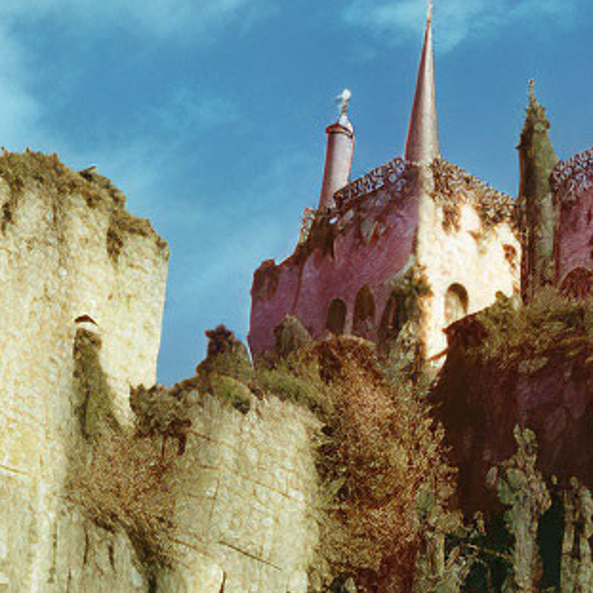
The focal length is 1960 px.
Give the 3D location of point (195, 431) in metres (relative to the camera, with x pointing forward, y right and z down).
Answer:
(35.51, -1.79, 2.40)

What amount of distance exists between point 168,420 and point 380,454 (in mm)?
4559

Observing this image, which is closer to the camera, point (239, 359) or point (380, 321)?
point (239, 359)

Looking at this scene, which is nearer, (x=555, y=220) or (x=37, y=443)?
(x=37, y=443)

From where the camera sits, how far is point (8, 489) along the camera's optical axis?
32.0 metres

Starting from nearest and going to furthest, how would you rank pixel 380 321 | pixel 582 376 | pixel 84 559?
pixel 84 559 < pixel 582 376 < pixel 380 321

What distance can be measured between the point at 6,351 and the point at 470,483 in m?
10.7

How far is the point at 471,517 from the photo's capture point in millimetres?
37859

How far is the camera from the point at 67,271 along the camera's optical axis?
3472cm

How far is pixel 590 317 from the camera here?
40.2 meters

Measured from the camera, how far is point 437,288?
50.5 metres

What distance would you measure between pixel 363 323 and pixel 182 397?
1536cm

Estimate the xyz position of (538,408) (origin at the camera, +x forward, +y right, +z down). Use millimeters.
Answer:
(39639, 4892, 2273)

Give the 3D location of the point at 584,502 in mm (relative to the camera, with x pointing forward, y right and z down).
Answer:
(36694, 5374, 3837)

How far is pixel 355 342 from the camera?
41.4m

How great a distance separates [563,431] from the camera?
1529 inches

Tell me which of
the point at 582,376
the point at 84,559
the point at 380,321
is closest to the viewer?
the point at 84,559

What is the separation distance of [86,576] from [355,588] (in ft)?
18.3

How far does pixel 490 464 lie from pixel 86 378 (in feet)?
29.5

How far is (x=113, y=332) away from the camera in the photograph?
35.6m

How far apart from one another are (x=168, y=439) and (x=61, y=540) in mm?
3464

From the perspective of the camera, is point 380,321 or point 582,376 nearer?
point 582,376

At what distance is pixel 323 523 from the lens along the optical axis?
3687 centimetres
